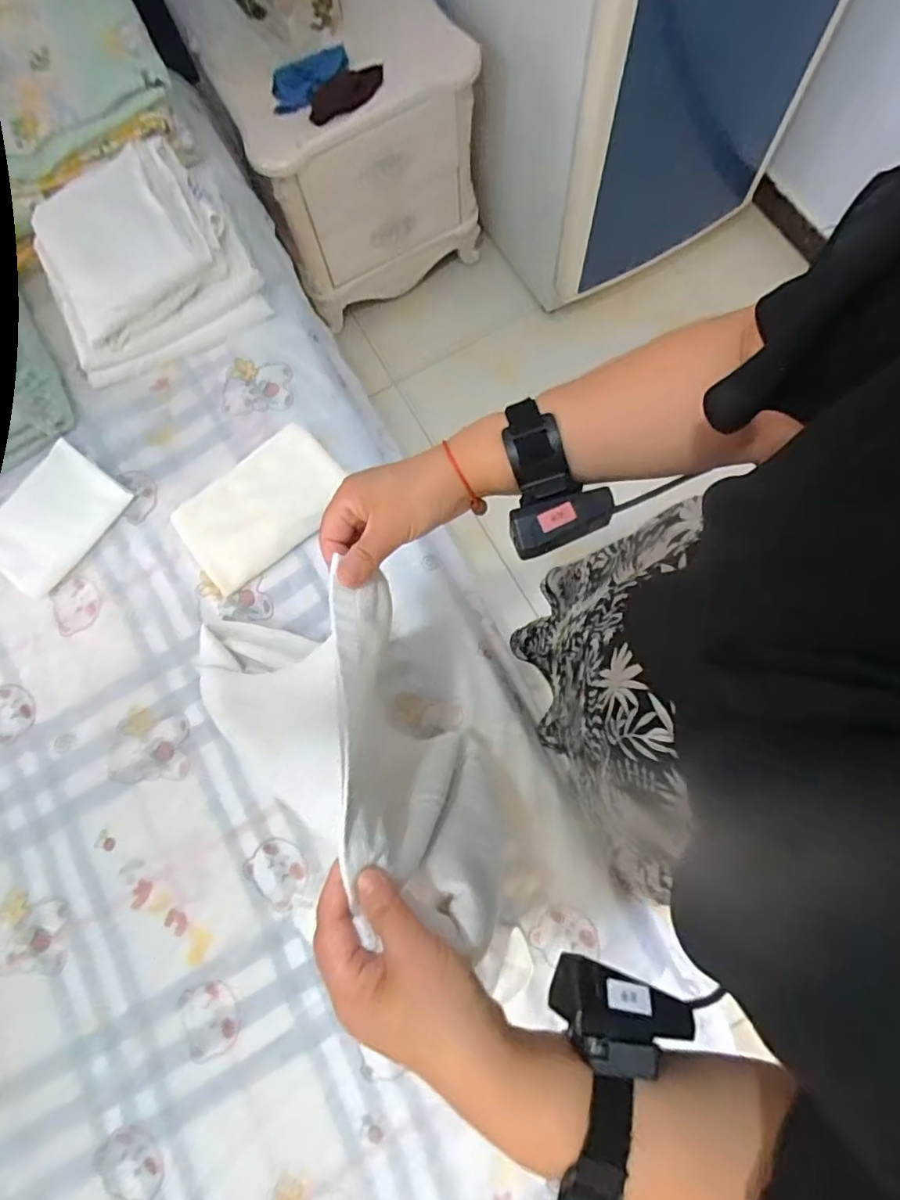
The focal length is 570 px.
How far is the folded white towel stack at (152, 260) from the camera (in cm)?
88.6
